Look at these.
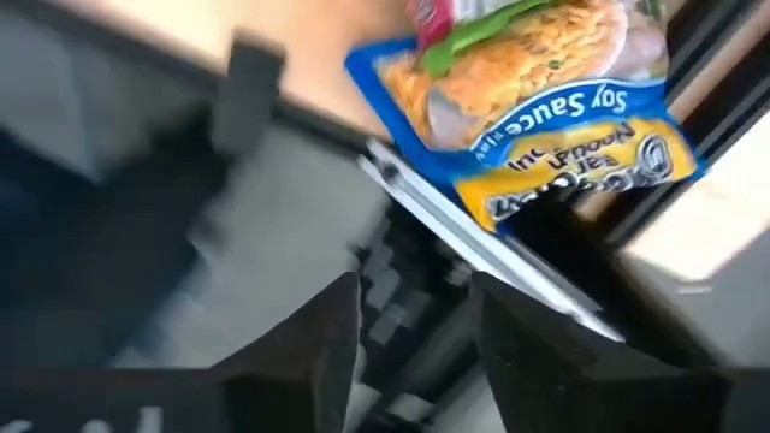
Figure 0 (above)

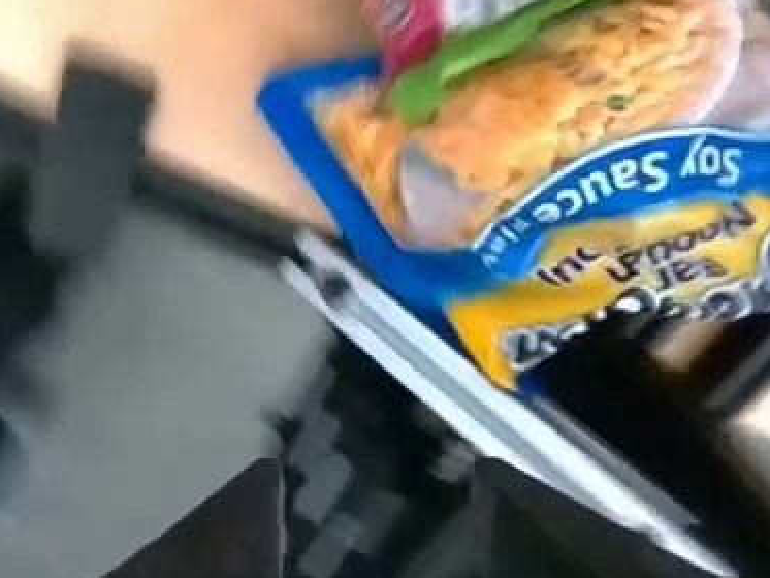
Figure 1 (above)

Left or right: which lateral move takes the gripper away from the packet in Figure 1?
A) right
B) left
B) left
